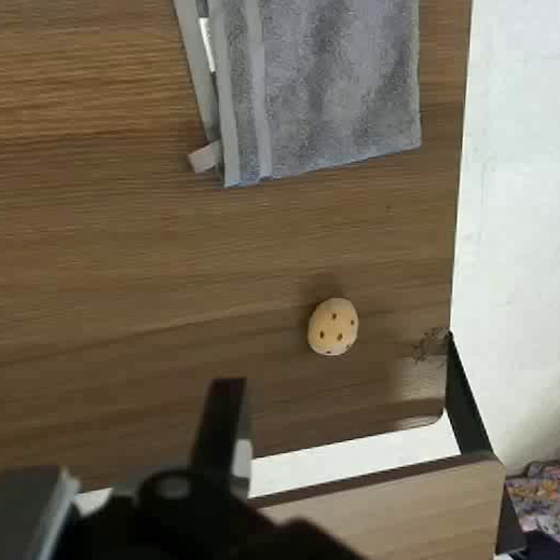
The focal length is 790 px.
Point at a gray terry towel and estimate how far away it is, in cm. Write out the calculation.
Position in the image: (312, 1)
Endpoints: (215, 68), (417, 48)
Span in pixels = √((417 - 215)² + (68 - 48)²) = 203 px
Real span ≈ 16.1 cm
Depth = focal length × real span / span in pixels = 790 × 16.1 / 203 = 62.7 cm
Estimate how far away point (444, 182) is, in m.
0.702
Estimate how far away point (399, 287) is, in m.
0.738
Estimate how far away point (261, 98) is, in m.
0.611
